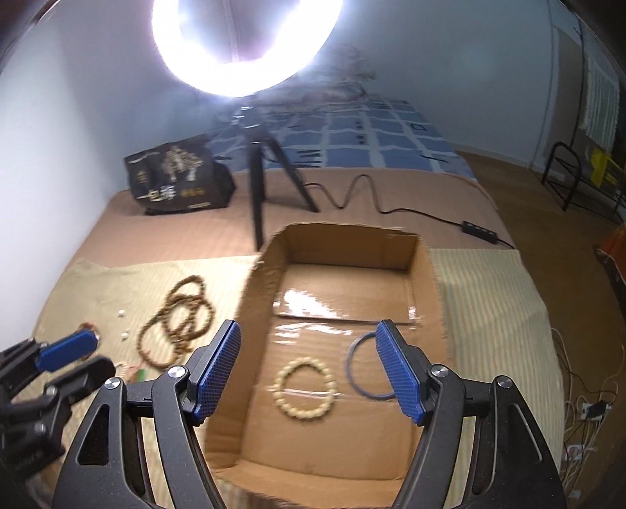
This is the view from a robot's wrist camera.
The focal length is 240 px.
Between point (331,60) and the cardboard box near (313,301), the greater distance from the camera belongs to point (331,60).
Subtracting the depth of point (449,177) from that of point (374,101) gives 59.3 centimetres.
Looking at point (339,63) and point (329,424), what sits nearer the lens is point (329,424).
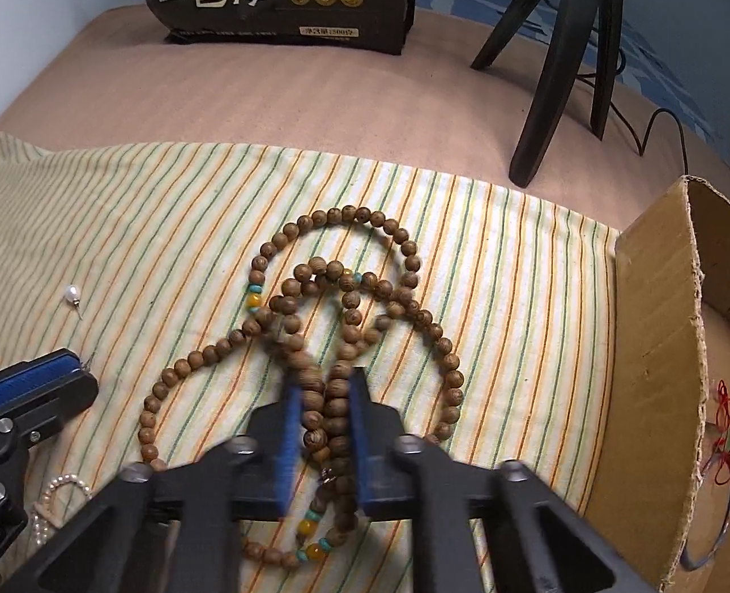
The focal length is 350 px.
Between point (250,268) and point (355,10), the greater distance from the camera belongs to point (355,10).
Subtracting the depth of point (253,380) from that of point (115,95) gives 7.5 centimetres.
Looking at point (109,362) and point (323,83), what sits nearer the lens is point (109,362).
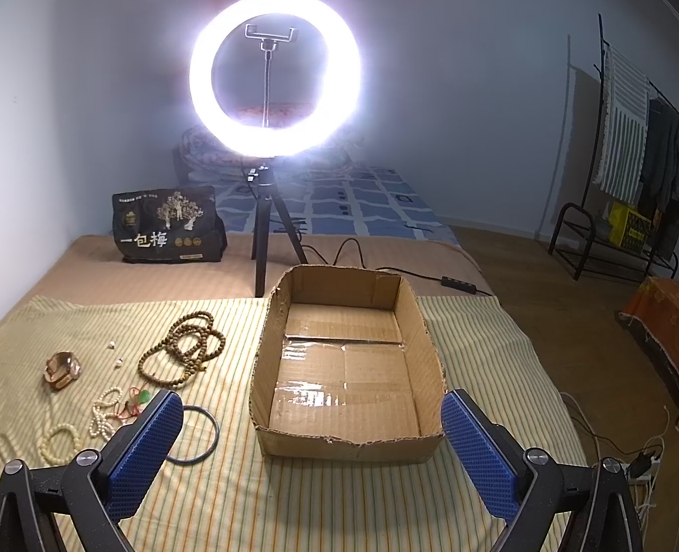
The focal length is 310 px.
Between point (226,381) and the box near (348,445), the greater distance from the camera belongs to point (226,381).
Looking at point (462,519) and point (387,129), what sits nearer the lens is point (462,519).
